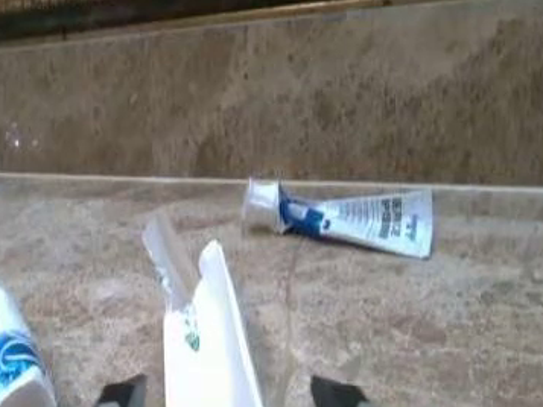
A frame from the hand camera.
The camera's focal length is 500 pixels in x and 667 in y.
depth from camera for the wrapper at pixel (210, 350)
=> approx. 26.8 cm
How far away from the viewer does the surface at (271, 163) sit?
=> approx. 51.0 cm
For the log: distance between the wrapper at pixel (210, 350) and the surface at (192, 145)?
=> approx. 28.6 cm
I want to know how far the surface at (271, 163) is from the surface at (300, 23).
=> approx. 10.7 cm
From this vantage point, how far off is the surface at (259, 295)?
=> approx. 35.3 cm
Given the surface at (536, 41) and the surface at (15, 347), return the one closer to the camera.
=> the surface at (15, 347)
